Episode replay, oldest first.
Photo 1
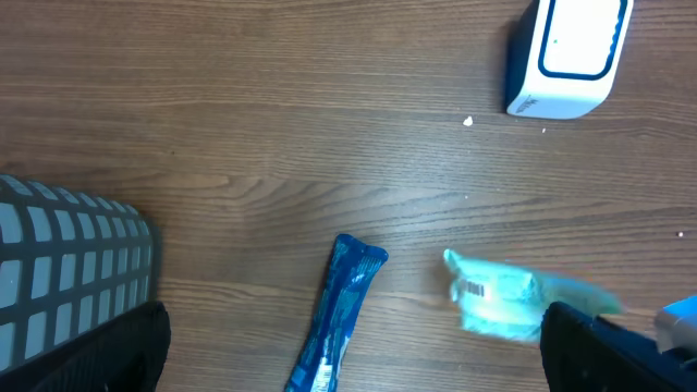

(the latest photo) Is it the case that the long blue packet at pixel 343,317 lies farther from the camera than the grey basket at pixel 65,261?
Yes
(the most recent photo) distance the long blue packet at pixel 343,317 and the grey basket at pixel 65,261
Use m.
0.248 m
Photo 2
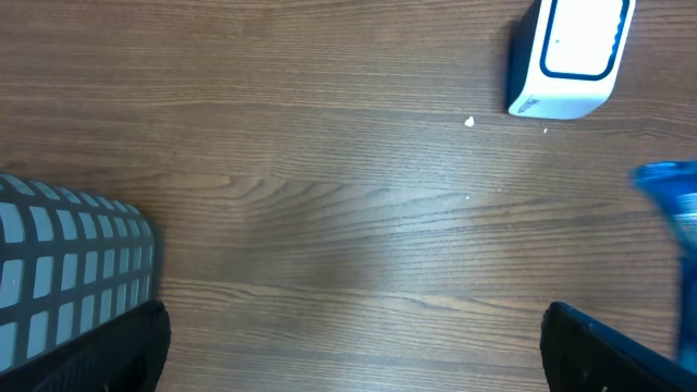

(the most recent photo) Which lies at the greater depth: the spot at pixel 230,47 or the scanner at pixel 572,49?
The spot at pixel 230,47
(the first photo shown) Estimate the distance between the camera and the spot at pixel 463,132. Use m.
0.415 m
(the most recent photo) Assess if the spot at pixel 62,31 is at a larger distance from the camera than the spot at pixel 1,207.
Yes
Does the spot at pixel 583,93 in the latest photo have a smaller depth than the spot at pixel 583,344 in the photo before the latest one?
No
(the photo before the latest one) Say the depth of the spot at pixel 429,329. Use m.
0.402 m
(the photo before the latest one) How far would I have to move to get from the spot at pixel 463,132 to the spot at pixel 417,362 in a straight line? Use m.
0.270 m
